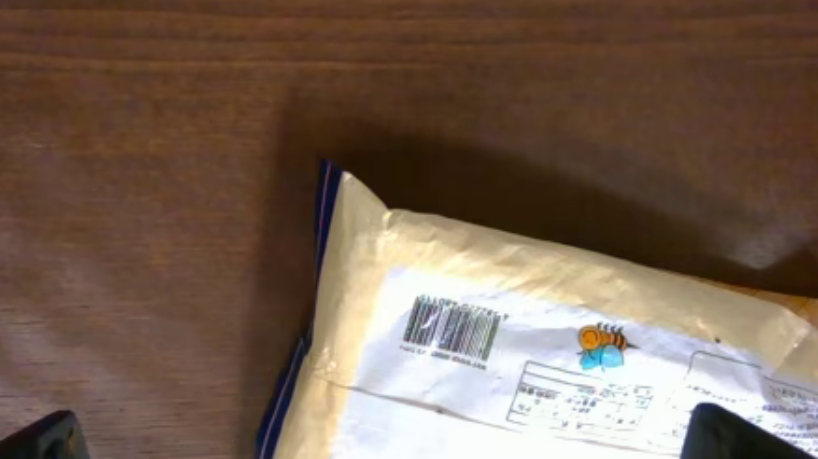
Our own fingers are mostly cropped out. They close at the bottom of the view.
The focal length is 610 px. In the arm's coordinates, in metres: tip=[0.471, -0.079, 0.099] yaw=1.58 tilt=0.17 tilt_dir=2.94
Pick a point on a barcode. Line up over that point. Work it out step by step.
Barcode: at (452, 327)
Spot straight below the gripper: (378, 273)
Error right in the image: about 0.021 m
Error up in the image: about -0.016 m
Image right, in the arm's axes = (cos(yaw), sin(yaw)) = (cos(1.58), sin(1.58)) = (-0.009, 1.000)
Image up, in the arm's axes = (-sin(yaw), cos(yaw)) = (-1.000, -0.009)
Move = error right * image right + error up * image up = 0.021 * (-0.009, 1.000) + (-0.016) * (-1.000, -0.009) = (0.016, 0.021) m
Target = tip + move = (0.471, -0.079) + (0.016, 0.021) = (0.487, -0.058) m
Length of the move = sqrt(0.016^2 + 0.021^2) = 0.026 m
Lined up to begin with (within 0.02 m)? 0.026 >= 0.02, so no
